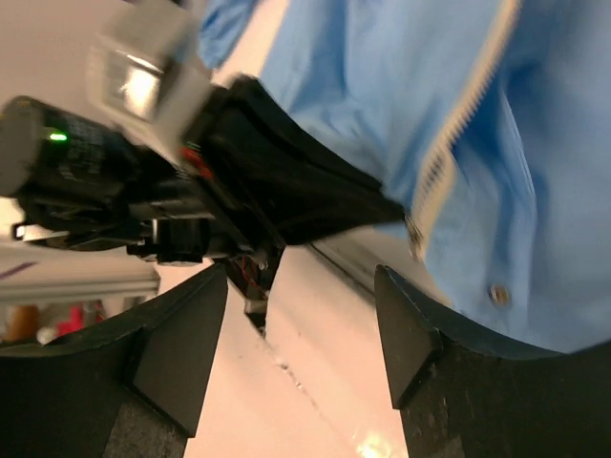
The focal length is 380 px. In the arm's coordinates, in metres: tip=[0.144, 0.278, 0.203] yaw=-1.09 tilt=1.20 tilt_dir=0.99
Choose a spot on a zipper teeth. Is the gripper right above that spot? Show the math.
Zipper teeth: at (433, 185)
Going straight down, the gripper lands at: (456, 268)
Offset right in the picture ≈ 0.001 m
Offset up in the picture ≈ 0.047 m
Picture right, in the arm's axes = (cos(yaw), sin(yaw)) = (cos(-1.09), sin(-1.09)) = (0.462, -0.887)
Picture up, in the arm's axes = (-sin(yaw), cos(yaw)) = (0.887, 0.462)
Move = offset right × picture right + offset up × picture up = 0.001 × (0.462, -0.887) + 0.047 × (0.887, 0.462) = (0.042, 0.021) m
New position = tip + move = (0.144, 0.278) + (0.042, 0.021) = (0.186, 0.299) m
Distance to move = √(0.042² + 0.021²) = 0.047 m
Lined up (within 0.02 m)? 0.047 ≥ 0.02, so no
